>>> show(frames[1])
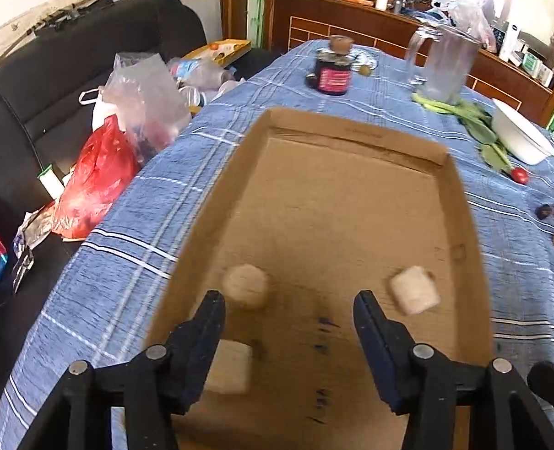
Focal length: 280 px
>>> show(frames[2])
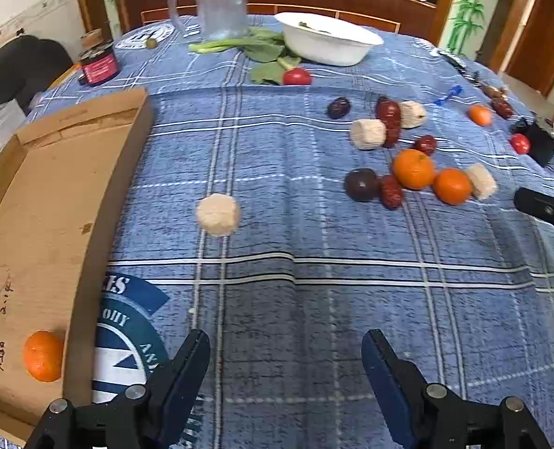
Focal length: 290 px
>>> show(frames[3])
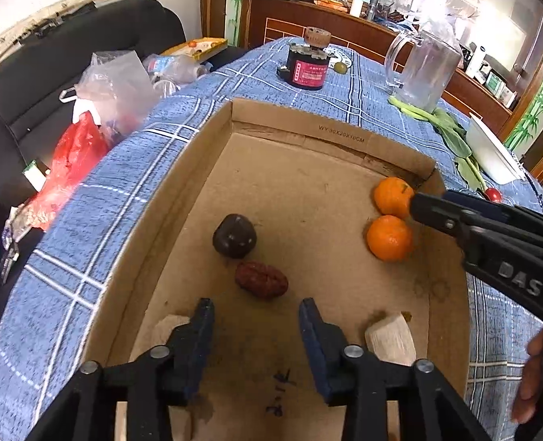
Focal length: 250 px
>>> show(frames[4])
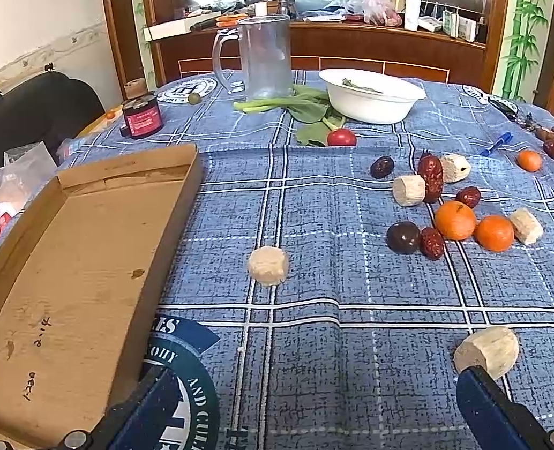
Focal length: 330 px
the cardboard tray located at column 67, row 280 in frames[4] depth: 25.3 cm
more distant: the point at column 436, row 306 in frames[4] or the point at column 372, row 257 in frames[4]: the point at column 372, row 257 in frames[4]
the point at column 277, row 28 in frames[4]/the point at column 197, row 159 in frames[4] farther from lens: the point at column 277, row 28 in frames[4]
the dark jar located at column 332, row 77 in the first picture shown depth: 36.1 cm
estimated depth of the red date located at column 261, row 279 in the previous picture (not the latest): 13.1 cm
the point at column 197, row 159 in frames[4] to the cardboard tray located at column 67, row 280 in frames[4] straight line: 17.1 cm
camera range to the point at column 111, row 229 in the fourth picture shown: 30.1 cm
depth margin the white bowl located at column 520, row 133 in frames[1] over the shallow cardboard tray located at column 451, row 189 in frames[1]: 5.5 cm
